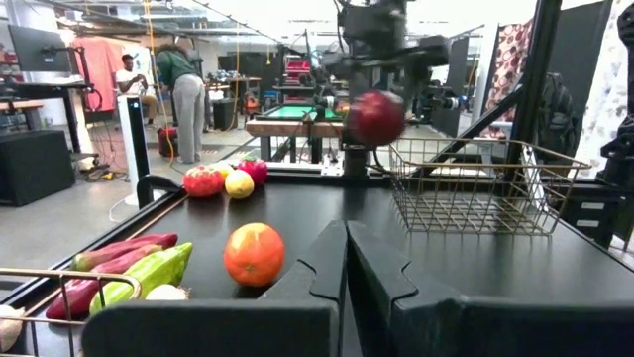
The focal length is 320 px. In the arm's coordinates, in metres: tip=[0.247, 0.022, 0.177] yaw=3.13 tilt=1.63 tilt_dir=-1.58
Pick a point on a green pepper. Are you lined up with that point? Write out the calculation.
Green pepper: pixel (157, 271)
Spot straight below the gripper: below the picture
Error right in the picture ≈ -0.188 m
Error up in the picture ≈ 0.202 m
Picture right, in the arm's axes = (cos(yaw), sin(yaw)) = (cos(3.13), sin(3.13)) = (-1.000, 0.012)
Picture up, in the arm's axes = (-sin(yaw), cos(yaw)) = (-0.012, -1.000)
Move = error right × picture right + error up × picture up = -0.188 × (-1.000, 0.012) + 0.202 × (-0.012, -1.000) = (0.186, -0.204) m
Goal = tip + move = (0.247, 0.022) + (0.186, -0.204) = (0.433, -0.182) m
Distance to move = √(0.186² + (-0.204)²) = 0.276 m
Lined up (within 0.02 m)? 0.276 ≥ 0.02, so no
